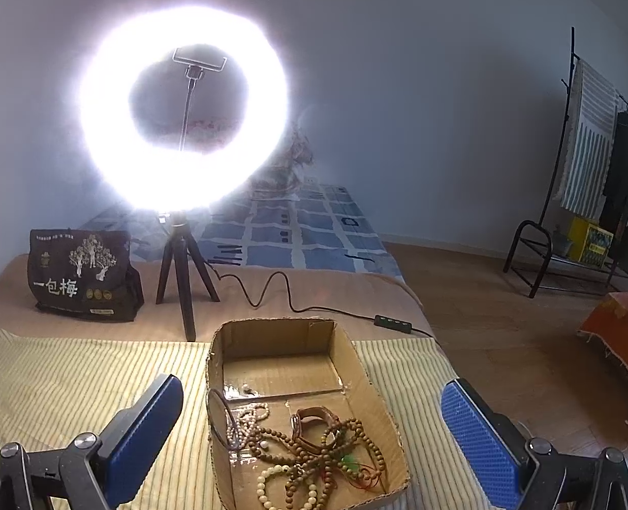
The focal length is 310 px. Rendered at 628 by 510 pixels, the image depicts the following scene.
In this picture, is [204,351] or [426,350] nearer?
[204,351]

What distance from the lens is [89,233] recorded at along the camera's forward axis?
423 mm

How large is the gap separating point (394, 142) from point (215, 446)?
68.12 inches

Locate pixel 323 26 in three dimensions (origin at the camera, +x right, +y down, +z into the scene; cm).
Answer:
(5.6, -125.4, 136.9)

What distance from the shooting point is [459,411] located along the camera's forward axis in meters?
0.089

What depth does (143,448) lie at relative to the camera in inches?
2.78

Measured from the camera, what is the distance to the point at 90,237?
0.424 m

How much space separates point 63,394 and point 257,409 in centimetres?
27.6

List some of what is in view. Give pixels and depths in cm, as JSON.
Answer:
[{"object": "cardboard box", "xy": [360, 389], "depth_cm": 34.8}]

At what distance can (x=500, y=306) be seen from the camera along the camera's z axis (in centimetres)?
134.9

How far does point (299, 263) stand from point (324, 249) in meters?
0.119

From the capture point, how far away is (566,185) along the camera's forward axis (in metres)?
1.355

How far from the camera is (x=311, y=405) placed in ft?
1.169

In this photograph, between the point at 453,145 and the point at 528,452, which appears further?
the point at 453,145

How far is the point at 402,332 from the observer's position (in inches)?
20.89

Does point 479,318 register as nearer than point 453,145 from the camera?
Yes

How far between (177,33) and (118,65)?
8.5 centimetres

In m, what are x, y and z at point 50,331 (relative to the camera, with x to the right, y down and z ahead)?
(-0.455, 0.118, 0.383)
